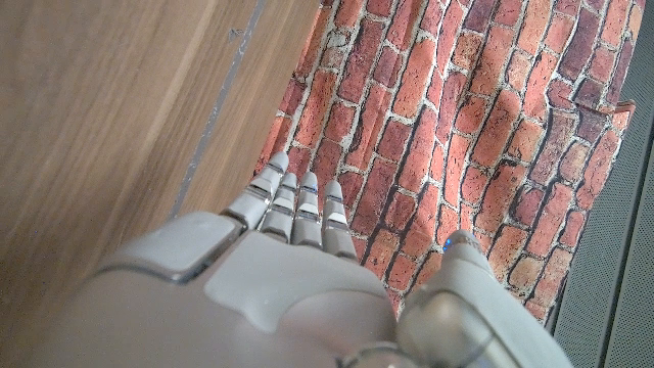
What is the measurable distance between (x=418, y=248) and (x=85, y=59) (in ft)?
1.981

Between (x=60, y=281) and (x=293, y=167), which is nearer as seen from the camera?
(x=60, y=281)

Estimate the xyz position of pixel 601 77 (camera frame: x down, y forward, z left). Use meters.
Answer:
(-0.280, 0.599, -0.712)

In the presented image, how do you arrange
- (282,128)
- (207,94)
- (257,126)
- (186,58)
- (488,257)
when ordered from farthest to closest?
1. (488,257)
2. (282,128)
3. (257,126)
4. (207,94)
5. (186,58)

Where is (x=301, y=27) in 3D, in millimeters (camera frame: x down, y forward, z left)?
(-334, 496, 64)

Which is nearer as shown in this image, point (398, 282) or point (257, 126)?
point (257, 126)

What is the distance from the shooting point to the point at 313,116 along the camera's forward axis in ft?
1.878

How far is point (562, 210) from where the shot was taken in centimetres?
58.7

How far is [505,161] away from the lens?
0.587 meters

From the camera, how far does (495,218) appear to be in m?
0.613

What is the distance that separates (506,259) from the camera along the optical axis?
62.2 cm

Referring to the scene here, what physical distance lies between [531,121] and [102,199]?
0.795 m

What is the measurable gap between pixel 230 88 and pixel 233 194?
8.51 inches

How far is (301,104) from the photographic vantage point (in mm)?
575

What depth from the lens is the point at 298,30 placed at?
1.590ft

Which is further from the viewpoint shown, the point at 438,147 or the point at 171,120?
the point at 438,147

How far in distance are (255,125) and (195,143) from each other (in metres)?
0.191

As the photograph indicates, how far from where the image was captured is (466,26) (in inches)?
23.95

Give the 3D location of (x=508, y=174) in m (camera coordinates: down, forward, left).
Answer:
(-0.043, 0.588, -0.459)

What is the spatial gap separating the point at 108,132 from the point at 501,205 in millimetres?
757

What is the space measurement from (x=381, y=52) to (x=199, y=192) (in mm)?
496

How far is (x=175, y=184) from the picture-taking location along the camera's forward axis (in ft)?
0.825

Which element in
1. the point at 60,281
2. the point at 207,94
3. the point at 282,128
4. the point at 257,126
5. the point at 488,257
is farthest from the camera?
the point at 488,257
